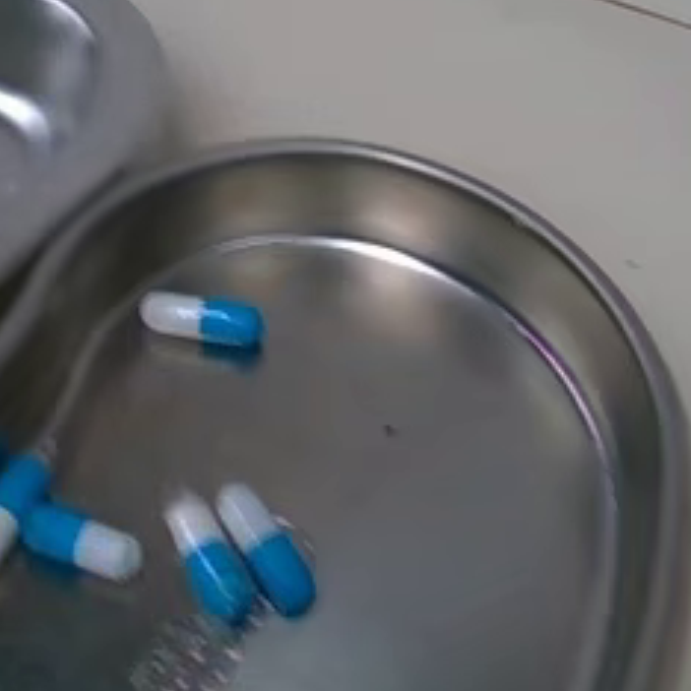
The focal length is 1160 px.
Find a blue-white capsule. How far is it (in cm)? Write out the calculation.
Pixel: (202, 320)
Opposite edges: (139, 308), (262, 329)
Size in the image = sqrt((262 - 139)**2 + (329 - 308)**2) = 125 px
Actual size ~ 2.2 cm
Depth = focal length * actual size / size in the image = 1160 * 2.2 / 125 = 20.4 cm
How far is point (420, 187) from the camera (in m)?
0.210
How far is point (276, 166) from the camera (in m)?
0.214
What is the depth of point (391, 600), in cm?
17.5
